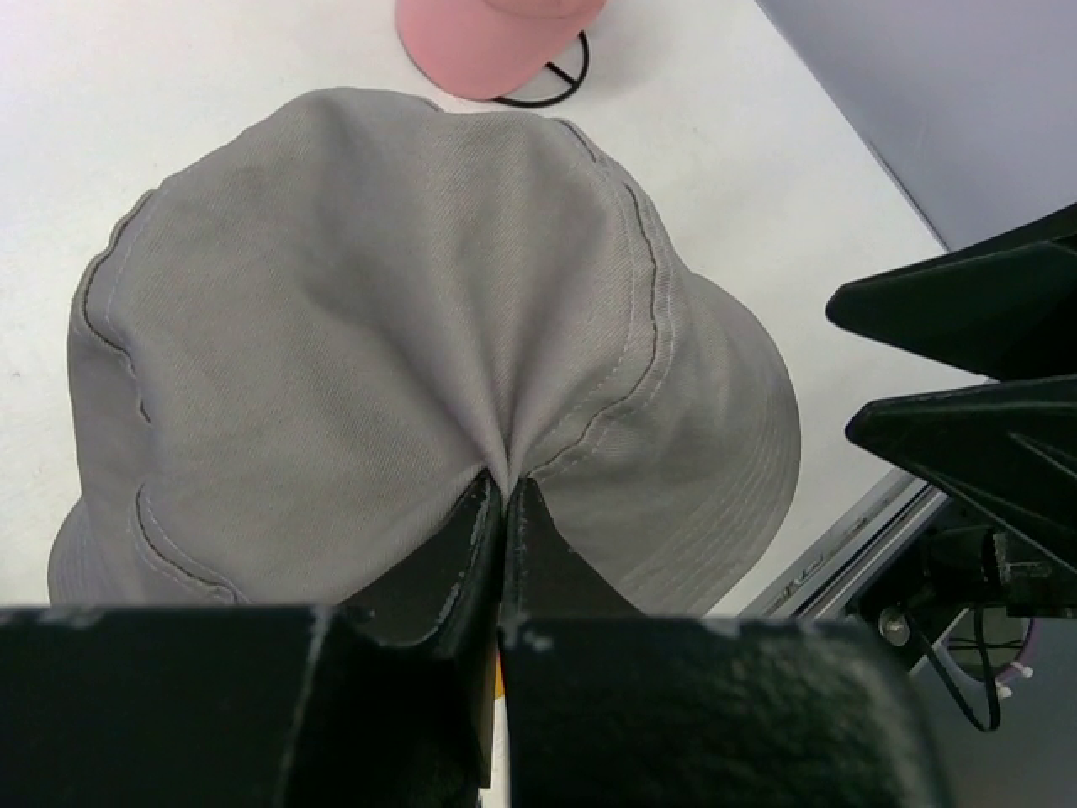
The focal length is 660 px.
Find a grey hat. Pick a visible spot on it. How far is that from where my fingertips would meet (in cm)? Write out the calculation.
Where the fingertips would meet: at (512, 488), depth ≈ 14.9 cm
Grey hat: at (391, 298), depth ≈ 14.4 cm
Ahead = object depth - fingertip depth = 14.4 - 14.9 = -0.5 cm
Right of the fingertips ≈ -2.6 cm
Down from the fingertips ≈ -4.2 cm
Straight-line distance = √(ahead² + right² + down²) = √((-0.5)² + (-2.6)² + (-4.2)²) = 5.0 cm
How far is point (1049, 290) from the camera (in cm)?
20.3
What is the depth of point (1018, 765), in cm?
53.0
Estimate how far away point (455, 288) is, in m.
0.14
